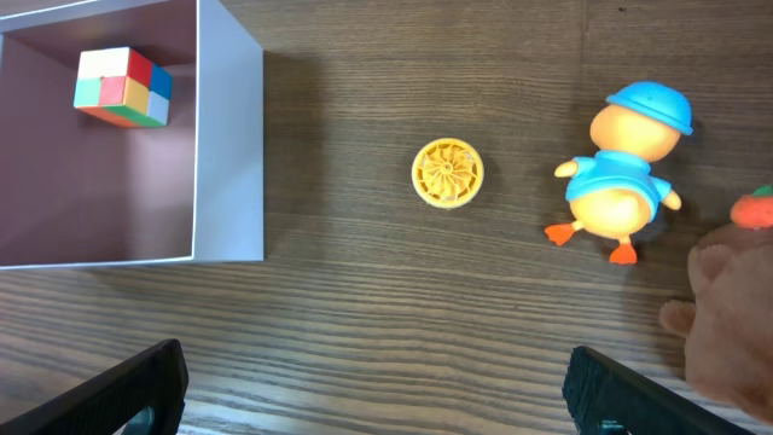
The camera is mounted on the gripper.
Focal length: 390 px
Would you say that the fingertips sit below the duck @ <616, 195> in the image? yes
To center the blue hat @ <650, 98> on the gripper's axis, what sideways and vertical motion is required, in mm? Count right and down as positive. [165, -37]
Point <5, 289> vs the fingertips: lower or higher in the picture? higher
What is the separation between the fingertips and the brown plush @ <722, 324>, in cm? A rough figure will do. 24
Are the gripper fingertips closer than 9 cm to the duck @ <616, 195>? no
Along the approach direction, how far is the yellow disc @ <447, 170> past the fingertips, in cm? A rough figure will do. 20
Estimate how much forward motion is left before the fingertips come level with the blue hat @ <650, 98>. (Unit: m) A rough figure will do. 0.18
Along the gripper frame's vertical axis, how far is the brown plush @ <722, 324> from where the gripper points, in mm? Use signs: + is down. 79
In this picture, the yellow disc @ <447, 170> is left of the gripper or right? right
